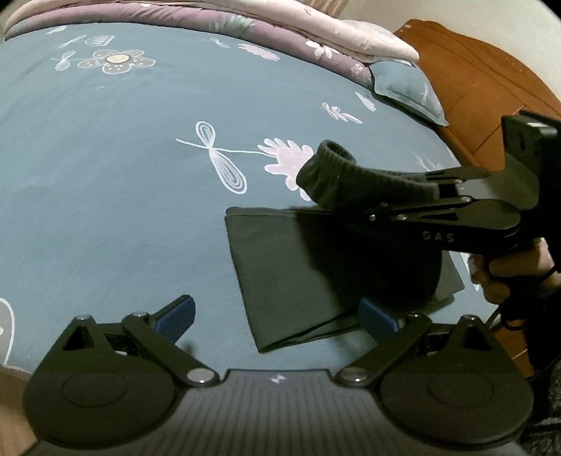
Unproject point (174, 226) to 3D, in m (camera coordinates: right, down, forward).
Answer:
(-0.098, -0.010, 0.232)

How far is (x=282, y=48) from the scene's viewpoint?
0.804 metres

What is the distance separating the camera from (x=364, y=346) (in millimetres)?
239

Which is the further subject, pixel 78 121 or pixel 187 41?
pixel 187 41

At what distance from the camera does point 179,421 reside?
0.043m

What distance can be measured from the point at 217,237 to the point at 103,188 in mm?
132

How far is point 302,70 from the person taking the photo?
728 mm

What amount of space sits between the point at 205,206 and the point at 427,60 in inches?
63.55

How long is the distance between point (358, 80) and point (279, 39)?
0.379 metres

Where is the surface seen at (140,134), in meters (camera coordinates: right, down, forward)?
(-0.177, -0.131, 0.282)

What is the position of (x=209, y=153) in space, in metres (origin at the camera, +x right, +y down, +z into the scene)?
(-0.086, -0.104, 0.309)

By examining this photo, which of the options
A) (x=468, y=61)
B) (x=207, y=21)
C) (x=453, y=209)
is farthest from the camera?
(x=468, y=61)

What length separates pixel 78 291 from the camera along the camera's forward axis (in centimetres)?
16.1

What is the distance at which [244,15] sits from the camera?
701mm

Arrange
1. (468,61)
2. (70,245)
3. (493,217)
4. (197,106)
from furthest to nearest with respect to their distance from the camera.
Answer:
1. (468,61)
2. (197,106)
3. (70,245)
4. (493,217)

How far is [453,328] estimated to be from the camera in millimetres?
81

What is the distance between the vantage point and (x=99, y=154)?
23.9cm

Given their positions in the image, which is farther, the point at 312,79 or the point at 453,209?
the point at 312,79

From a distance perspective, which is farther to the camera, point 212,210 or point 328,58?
point 328,58

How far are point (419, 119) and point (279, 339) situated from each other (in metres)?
1.241

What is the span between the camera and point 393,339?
0.258ft

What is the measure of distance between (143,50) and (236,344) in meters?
0.662

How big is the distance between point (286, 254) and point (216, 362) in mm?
117
